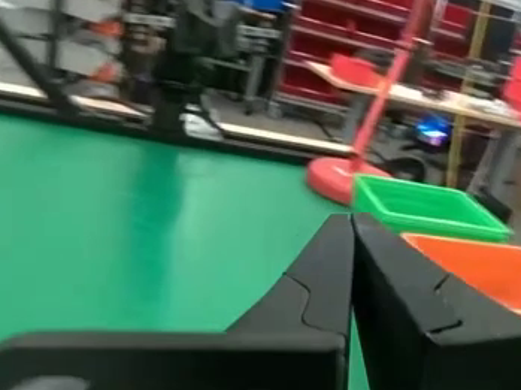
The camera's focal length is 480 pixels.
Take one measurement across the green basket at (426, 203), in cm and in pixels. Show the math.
True size ≈ 16.6 cm
Edge pixels: (353, 198), (502, 222)
Size in the image = sqrt((502 - 353)^2 + (222 - 198)^2) = 151 px
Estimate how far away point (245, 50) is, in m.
0.586
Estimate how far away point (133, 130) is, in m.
0.708
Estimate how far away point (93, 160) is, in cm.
59.4
